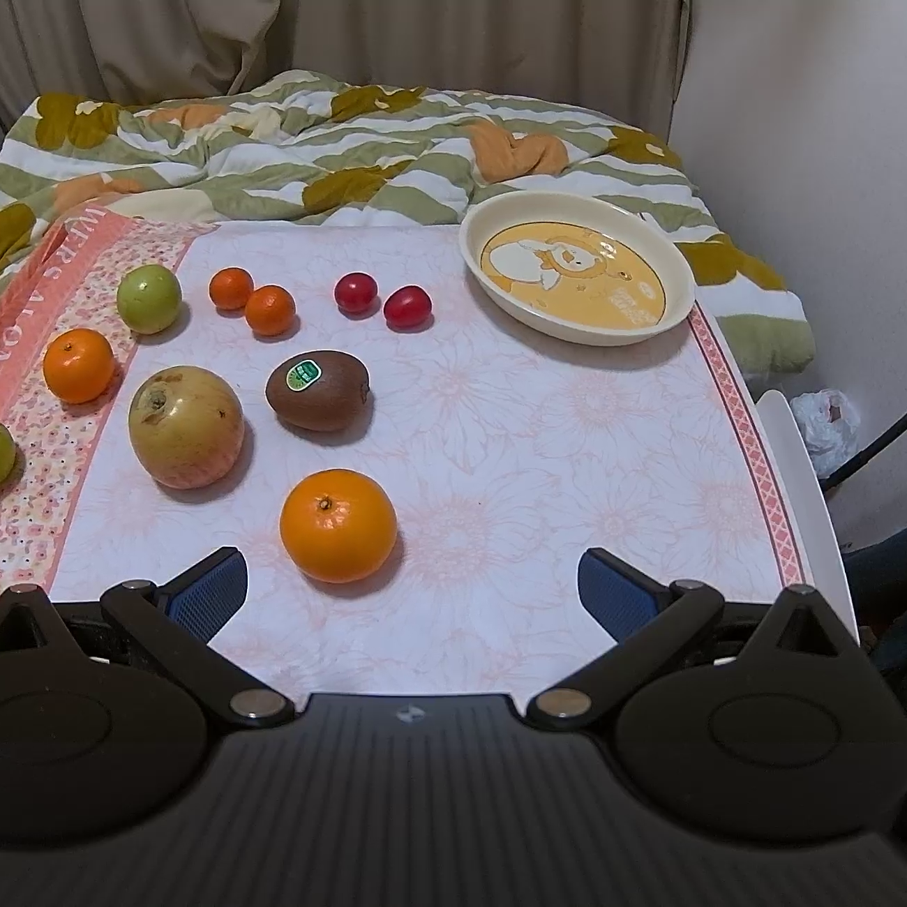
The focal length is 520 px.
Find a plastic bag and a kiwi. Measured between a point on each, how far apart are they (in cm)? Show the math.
Plastic bag: at (831, 426), depth ≈ 64.7 cm
Kiwi: at (318, 391), depth ≈ 29.5 cm
Offset in the image plane ≈ 74.7 cm
Depth offset = 64.7 - 29.5 = 35.2 cm
Total distance = √(offset in the image plane² + depth offset²) = √(74.7² + 35.2²) = 82.6 cm
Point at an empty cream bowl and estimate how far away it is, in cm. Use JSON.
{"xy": [576, 280], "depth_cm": 40.8}
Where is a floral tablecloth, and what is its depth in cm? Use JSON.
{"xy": [541, 447], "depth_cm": 31.9}
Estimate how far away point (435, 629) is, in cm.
25.2
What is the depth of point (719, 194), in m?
0.99
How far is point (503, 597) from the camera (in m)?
0.26
